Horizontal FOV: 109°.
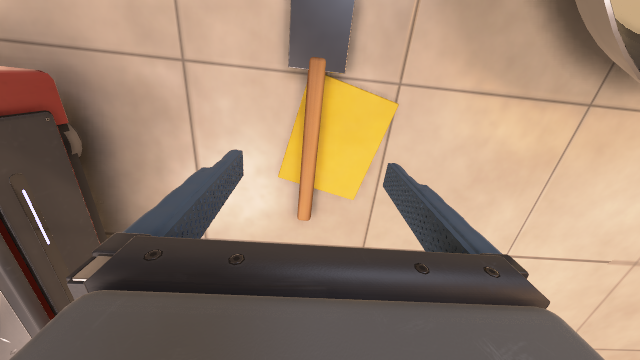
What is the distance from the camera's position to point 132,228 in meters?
0.093

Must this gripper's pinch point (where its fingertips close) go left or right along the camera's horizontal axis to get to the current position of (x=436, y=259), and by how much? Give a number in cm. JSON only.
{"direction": "right", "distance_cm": 4.4}

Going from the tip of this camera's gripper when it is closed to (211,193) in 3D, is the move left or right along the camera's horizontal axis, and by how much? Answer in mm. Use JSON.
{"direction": "left", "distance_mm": 60}

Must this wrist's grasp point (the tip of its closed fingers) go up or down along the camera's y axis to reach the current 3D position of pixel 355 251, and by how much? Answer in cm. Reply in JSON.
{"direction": "down", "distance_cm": 3.4}

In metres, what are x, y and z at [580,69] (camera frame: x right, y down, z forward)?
(0.437, -0.185, 0.383)

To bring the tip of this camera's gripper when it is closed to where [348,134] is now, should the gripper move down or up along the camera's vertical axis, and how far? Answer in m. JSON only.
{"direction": "up", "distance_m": 0.072}

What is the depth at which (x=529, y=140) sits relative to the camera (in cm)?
43.2

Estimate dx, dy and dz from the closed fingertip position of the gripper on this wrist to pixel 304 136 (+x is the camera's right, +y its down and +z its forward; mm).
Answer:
(-23, -65, 188)

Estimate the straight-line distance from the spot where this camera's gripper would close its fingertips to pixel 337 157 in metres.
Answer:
0.224

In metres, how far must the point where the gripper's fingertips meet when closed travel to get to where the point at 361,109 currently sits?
0.228

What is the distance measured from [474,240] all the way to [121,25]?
0.501 m

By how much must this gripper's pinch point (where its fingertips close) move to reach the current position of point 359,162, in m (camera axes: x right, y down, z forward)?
(0.079, -0.023, 0.225)

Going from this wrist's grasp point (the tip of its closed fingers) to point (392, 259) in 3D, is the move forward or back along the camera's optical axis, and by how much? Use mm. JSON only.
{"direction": "back", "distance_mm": 132}

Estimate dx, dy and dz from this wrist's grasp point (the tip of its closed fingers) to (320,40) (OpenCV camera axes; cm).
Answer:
(0.5, -19.7, 13.1)

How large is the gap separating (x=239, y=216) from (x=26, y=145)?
0.992ft

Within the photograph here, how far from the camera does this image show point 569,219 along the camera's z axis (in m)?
0.511

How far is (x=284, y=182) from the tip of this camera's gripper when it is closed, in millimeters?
251

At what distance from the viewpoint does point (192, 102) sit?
0.384 metres

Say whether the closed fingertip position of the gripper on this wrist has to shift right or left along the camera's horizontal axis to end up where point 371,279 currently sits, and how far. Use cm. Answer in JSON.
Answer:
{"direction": "right", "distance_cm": 1.9}

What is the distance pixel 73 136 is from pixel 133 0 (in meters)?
0.228
